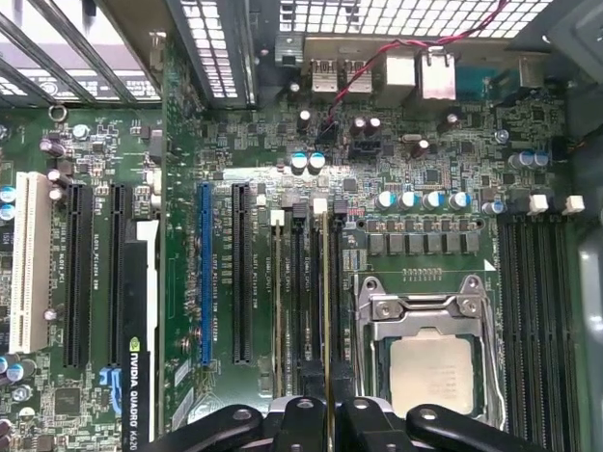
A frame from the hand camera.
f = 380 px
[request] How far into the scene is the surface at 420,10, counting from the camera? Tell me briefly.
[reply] The surface at 420,10 sits about 157 mm away.
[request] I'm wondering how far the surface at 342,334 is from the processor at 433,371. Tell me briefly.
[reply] Best guess: 50 mm.
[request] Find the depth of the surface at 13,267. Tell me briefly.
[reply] Around 189 mm.
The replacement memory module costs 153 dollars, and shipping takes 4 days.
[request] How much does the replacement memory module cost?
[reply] The replacement memory module costs 153 dollars.
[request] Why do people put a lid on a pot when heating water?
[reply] A lid keeps the heat in, so the water boils faster.
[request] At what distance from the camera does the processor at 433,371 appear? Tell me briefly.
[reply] Around 193 mm.
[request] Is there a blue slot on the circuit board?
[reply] Yes, there is a long blue slot on the board.
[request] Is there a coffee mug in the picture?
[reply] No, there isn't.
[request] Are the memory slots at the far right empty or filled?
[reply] Empty
